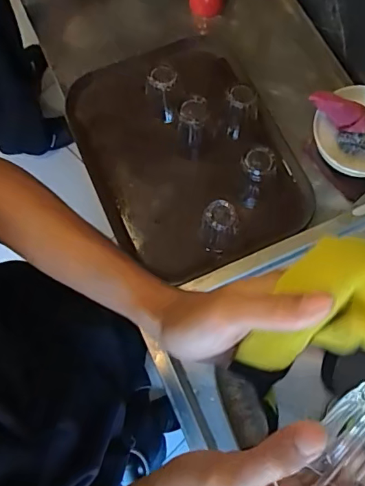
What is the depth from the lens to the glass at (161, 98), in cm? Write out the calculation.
Edge pixels: (167, 64), (164, 123)
Actual size across the line of sight ≈ 9.4 cm
Size in pixels = √((167 − 164)² + (123 − 64)²) = 59 px
Focal length ≈ 480 px
Distance from the camera = focal length × actual size ÷ size in pixels = 480 × 9.4 ÷ 59 = 76.5 cm
